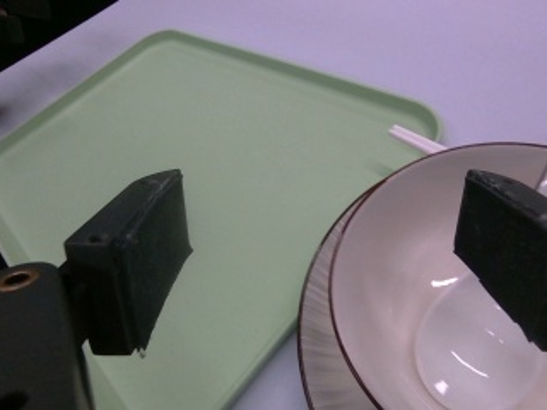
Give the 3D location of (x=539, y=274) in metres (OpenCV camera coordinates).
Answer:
(0.055, 0.014, 0.072)

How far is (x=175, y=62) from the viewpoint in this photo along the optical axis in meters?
0.416

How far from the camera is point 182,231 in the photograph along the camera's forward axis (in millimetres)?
103

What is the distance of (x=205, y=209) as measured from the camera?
266 mm

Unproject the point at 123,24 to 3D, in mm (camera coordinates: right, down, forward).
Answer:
(-211, -256, 541)

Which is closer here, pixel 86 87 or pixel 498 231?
pixel 498 231

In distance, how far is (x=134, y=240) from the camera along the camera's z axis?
76 millimetres

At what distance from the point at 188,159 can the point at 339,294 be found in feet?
0.692

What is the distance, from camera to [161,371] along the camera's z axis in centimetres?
20.6

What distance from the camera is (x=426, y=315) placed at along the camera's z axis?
14.9cm

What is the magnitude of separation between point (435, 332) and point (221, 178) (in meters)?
0.185

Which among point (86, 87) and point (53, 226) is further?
point (86, 87)

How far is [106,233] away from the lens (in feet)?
0.243

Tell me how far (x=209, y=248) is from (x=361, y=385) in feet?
0.510

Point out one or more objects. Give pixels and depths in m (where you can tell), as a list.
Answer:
- bowl (402, 282): 0.155 m
- chopstick (414, 139)
- matching plate (322, 340): 0.155 m

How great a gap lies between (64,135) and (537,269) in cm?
42.5

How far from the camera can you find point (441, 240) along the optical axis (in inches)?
6.16

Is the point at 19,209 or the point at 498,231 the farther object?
the point at 19,209
